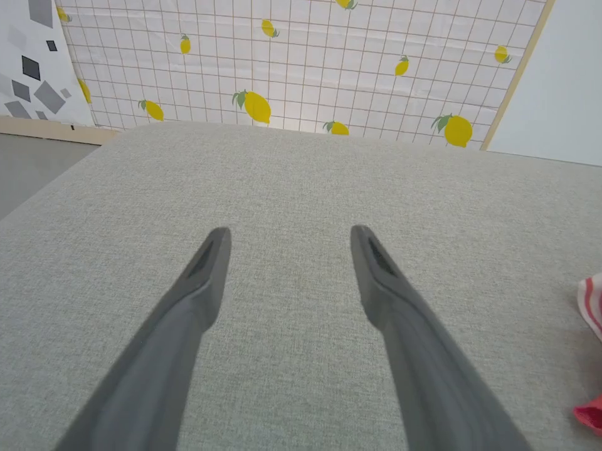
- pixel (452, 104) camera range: 85.7 centimeters
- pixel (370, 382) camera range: 17.2 centimeters
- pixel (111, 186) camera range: 29.7 centimeters
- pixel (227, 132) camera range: 41.1 centimeters
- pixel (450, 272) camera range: 23.3 centimeters
